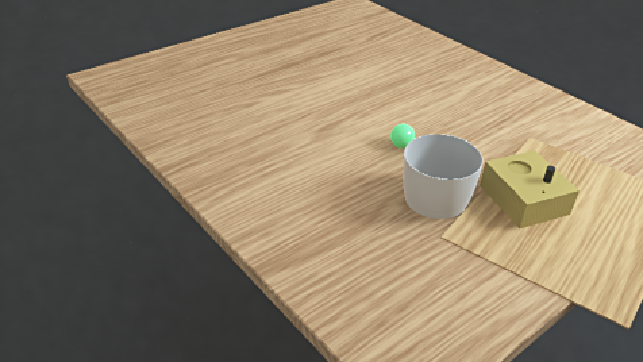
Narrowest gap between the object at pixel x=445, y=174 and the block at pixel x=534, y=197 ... 2.8 cm
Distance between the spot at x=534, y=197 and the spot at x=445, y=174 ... 15.5 cm
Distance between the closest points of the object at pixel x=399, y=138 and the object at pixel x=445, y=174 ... 7.9 cm
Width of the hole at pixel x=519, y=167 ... 3.7 cm
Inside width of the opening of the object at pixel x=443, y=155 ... 11.5 cm
